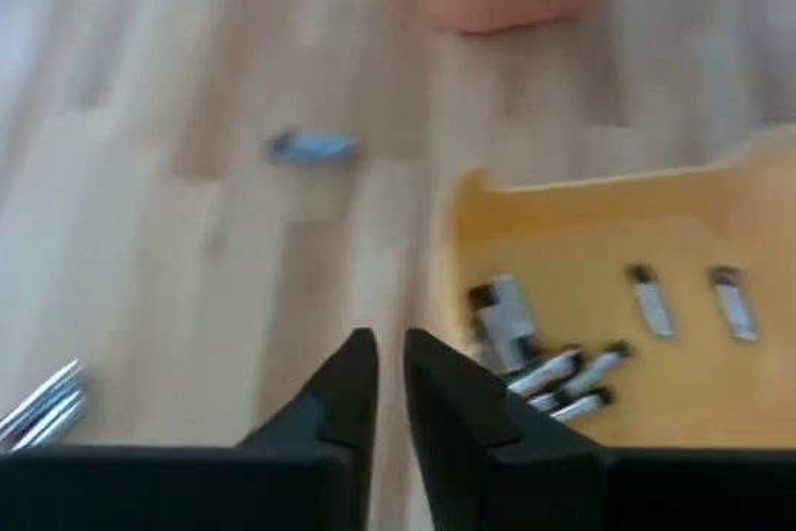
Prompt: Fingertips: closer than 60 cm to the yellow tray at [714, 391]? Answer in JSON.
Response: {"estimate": true}

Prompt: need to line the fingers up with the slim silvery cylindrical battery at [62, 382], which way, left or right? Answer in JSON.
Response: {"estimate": "left"}

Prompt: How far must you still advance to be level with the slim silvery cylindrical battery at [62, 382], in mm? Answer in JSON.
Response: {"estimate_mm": 126}

